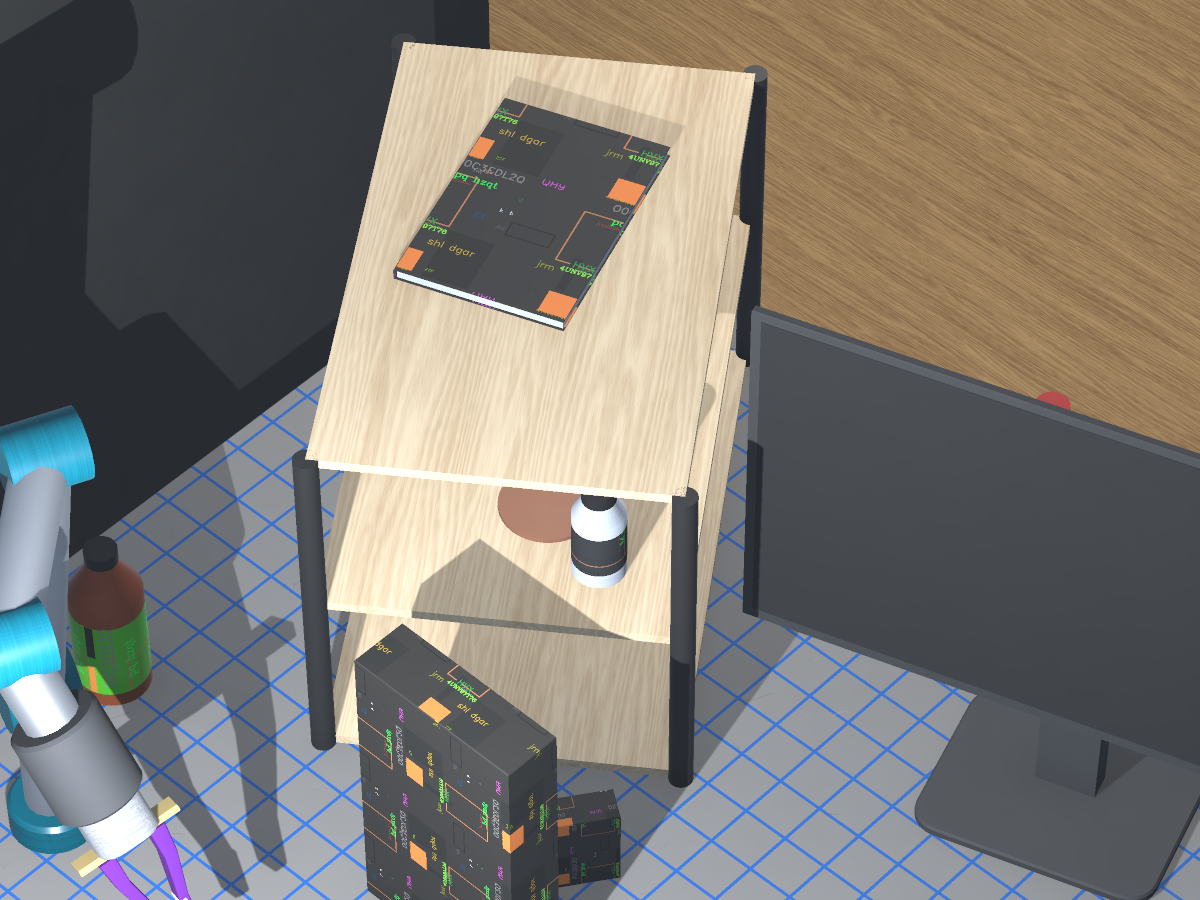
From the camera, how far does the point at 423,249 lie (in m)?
4.237

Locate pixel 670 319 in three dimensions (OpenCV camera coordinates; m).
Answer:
(0.059, -0.109, 4.196)

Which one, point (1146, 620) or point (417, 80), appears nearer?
point (1146, 620)

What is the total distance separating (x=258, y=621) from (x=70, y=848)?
0.299m

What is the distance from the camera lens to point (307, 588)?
13.752 feet

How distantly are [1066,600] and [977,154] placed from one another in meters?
1.735

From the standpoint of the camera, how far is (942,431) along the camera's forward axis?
13.270 ft

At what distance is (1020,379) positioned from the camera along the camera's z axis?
5549 mm

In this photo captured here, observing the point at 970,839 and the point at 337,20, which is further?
the point at 337,20

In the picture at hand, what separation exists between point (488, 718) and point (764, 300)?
171.7 centimetres

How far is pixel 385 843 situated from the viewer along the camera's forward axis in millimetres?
4168

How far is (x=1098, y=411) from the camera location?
551.6cm

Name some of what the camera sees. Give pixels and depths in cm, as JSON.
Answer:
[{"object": "book", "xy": [532, 214], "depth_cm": 426.5}, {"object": "monitor", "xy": [991, 591], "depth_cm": 415.5}]

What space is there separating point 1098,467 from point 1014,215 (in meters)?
1.756

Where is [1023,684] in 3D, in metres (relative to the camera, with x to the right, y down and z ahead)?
(0.356, 0.197, 4.219)

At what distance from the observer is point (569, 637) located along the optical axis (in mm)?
4423

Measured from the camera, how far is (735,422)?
4598 millimetres

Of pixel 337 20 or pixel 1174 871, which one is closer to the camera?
pixel 1174 871
